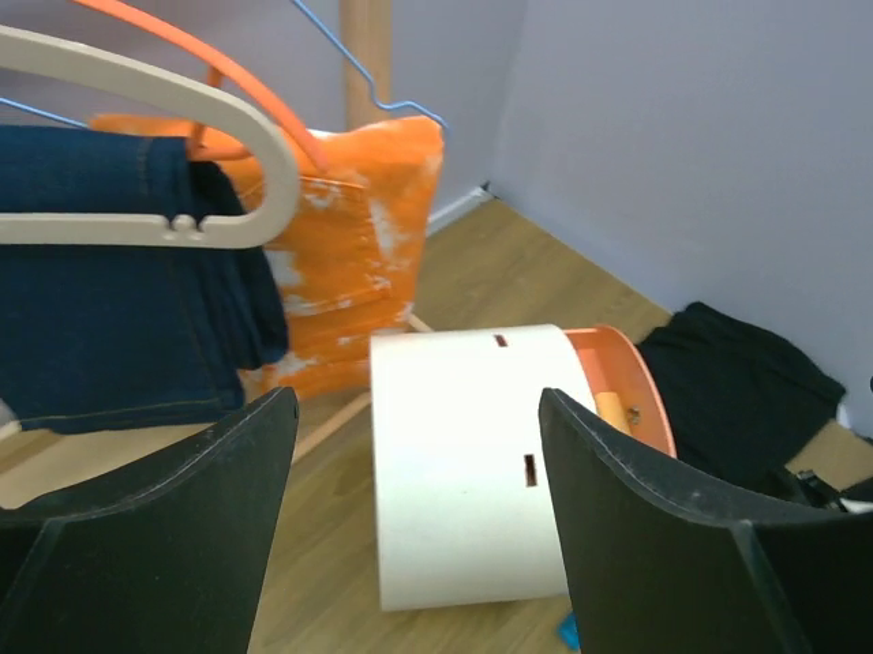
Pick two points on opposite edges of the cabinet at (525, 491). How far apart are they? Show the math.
True size ≈ 21.7 cm
Edges: (515, 327), (532, 598)
Size in pixels = √((532 - 515)² + (598 - 327)²) = 272 px
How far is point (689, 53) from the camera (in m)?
0.659
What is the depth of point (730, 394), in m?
0.714
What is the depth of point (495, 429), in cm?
38.3
